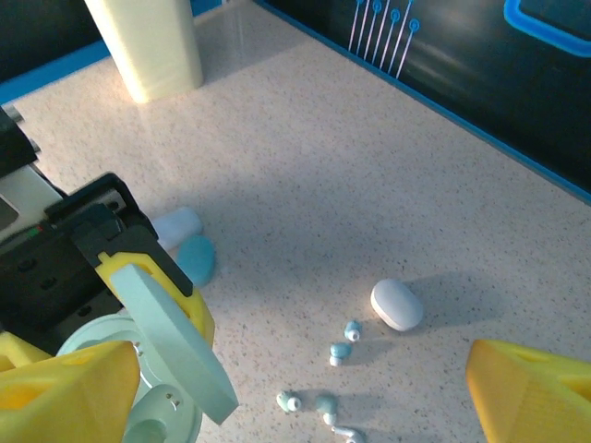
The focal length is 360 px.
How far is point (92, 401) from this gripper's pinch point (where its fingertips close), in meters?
0.048

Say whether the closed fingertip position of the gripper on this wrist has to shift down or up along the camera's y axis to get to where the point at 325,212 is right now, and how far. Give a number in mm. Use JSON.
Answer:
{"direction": "up", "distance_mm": 51}

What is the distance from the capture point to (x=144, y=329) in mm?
101

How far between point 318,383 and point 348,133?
35.7 centimetres

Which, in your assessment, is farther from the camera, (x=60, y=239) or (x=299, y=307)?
(x=299, y=307)

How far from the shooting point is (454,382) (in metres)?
0.372

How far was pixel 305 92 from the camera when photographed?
0.597m

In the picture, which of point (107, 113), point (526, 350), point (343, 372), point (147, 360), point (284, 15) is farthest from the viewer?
point (284, 15)

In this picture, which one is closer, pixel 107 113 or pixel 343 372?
pixel 343 372

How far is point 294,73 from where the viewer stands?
0.621 metres

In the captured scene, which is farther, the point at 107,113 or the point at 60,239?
the point at 107,113

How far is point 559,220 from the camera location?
1.581 ft

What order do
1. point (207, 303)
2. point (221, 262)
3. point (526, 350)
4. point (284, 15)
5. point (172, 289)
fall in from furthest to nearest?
point (284, 15) → point (221, 262) → point (207, 303) → point (172, 289) → point (526, 350)

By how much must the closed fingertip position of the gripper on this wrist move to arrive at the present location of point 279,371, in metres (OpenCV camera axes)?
(-0.019, 0.116, 0.279)

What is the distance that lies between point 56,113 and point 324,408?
0.568 m

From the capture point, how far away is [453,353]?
387 mm

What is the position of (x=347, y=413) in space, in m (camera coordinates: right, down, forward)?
(0.050, 0.185, 0.354)

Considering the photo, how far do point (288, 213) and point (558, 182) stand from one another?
400 millimetres

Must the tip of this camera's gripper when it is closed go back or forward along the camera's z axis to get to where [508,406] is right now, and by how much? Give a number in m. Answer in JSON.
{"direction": "back", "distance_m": 0.017}

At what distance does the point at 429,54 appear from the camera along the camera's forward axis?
0.573 m

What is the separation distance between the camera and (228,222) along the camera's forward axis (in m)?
0.462

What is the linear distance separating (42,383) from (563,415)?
0.096 m

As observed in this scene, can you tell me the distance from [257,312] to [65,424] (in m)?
0.342

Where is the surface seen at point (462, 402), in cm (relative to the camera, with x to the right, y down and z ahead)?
(16.7, 18.0, 36.2)

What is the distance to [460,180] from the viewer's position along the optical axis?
1.678ft

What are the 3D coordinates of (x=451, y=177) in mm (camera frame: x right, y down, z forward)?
(220, -68, 513)

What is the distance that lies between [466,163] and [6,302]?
54.4 cm
